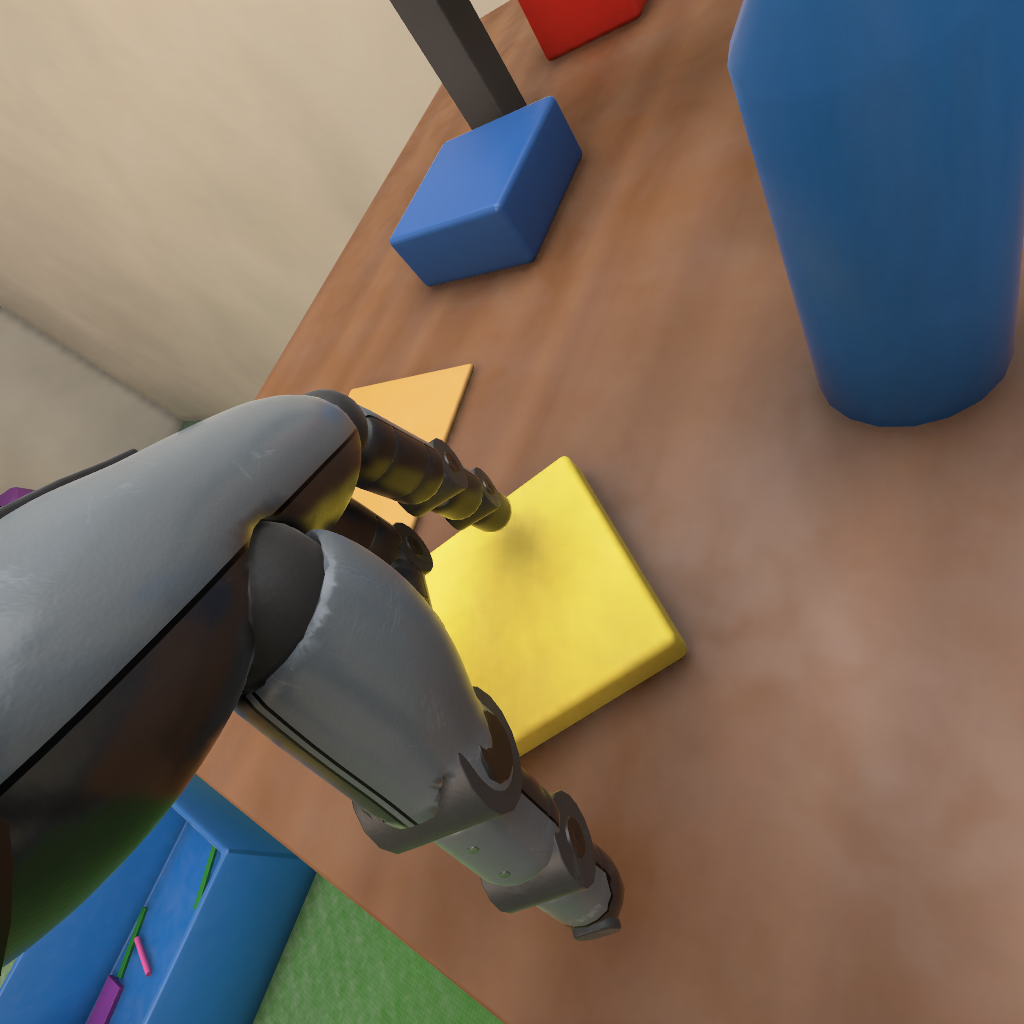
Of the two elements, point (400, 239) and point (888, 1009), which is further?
point (400, 239)

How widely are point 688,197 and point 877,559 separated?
0.207 m

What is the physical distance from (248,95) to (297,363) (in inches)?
30.35

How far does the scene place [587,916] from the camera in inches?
5.03

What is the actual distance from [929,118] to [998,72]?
0.040 feet

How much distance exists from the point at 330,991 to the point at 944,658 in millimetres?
1275

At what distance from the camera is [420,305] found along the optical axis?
388 millimetres

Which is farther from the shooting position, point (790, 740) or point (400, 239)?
point (400, 239)

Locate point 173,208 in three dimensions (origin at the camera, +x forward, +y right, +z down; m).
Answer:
(1.289, -0.724, -0.649)

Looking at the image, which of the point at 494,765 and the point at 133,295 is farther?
the point at 133,295

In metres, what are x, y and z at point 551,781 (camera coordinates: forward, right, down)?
(0.190, 0.012, 0.085)

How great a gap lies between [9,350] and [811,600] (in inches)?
117.66

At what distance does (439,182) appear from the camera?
36.3 centimetres

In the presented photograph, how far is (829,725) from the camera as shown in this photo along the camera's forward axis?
156mm

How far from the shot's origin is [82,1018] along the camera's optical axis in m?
1.301

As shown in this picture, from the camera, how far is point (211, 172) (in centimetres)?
113.8

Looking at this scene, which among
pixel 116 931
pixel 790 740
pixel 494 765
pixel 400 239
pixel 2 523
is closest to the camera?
pixel 2 523

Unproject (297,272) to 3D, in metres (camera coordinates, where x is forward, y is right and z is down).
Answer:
(1.339, -0.477, -0.532)

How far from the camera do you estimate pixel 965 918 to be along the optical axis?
0.415 ft

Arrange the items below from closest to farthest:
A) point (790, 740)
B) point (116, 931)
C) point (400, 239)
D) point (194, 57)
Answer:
point (790, 740) < point (400, 239) < point (194, 57) < point (116, 931)

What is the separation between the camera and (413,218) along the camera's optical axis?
1.178ft

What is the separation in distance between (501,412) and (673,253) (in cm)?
10.7

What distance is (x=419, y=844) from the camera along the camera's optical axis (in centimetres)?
10.5
